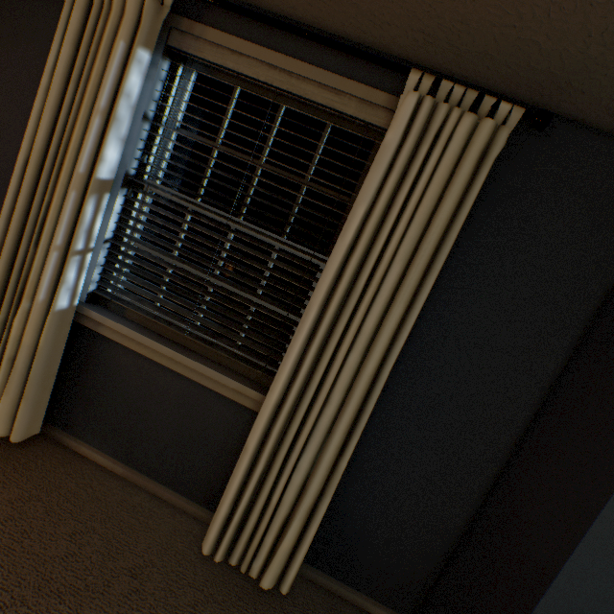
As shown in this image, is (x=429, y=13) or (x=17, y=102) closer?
(x=429, y=13)

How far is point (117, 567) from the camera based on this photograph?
4.44ft

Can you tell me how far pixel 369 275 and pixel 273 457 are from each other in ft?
3.02

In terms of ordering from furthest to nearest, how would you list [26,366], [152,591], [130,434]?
[130,434], [26,366], [152,591]

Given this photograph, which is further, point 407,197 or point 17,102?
point 17,102

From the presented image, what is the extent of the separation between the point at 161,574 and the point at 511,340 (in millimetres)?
1908

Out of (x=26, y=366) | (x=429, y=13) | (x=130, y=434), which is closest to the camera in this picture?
(x=429, y=13)

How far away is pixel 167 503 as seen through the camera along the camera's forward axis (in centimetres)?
173

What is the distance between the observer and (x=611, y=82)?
1023mm

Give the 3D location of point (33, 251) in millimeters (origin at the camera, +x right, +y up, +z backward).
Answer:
(-1309, 264, -1467)

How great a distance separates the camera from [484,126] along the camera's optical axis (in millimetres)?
1134

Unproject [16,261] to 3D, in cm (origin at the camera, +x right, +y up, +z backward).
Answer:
(-141, 22, -149)

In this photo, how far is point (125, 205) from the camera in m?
1.61

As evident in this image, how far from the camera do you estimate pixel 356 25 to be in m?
1.25

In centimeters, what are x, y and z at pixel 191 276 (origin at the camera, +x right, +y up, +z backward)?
(-60, 16, -159)

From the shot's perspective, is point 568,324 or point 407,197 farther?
point 568,324

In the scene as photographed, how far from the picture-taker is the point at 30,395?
5.04 feet

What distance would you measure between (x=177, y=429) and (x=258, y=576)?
0.85m

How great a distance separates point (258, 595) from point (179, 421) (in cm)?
91

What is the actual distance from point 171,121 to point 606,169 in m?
2.02

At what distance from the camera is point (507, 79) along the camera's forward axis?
119 cm

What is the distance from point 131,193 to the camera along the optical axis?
5.16ft

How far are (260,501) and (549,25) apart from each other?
2.04 metres
